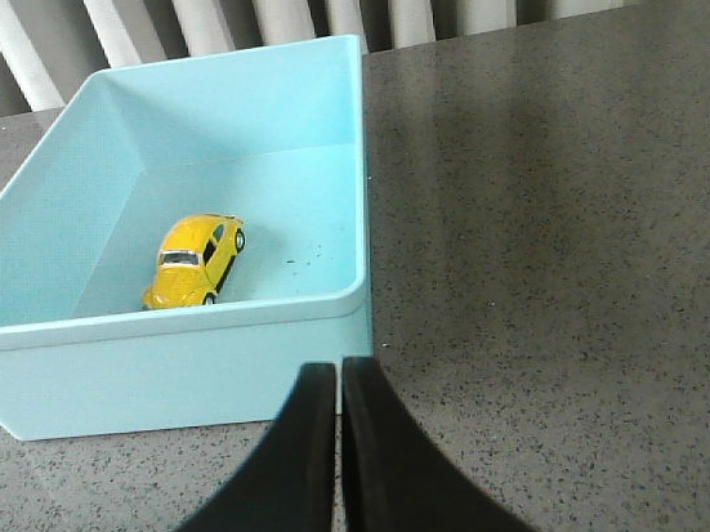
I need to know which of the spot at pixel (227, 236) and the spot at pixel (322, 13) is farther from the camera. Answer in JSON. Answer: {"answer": "spot at pixel (322, 13)"}
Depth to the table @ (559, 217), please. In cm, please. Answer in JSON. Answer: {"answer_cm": 46.6}
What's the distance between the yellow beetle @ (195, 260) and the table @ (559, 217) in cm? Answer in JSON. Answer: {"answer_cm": 26.4}
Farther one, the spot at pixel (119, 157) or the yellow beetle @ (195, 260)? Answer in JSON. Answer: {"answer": "spot at pixel (119, 157)"}
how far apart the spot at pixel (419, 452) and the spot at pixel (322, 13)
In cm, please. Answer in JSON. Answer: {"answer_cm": 72.1}
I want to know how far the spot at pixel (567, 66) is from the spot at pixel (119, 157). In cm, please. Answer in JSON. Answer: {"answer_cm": 44.4}
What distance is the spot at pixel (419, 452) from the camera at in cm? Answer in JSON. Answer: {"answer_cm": 8.2}
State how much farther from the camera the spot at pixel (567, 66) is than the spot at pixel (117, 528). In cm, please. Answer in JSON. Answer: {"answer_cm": 30.0}
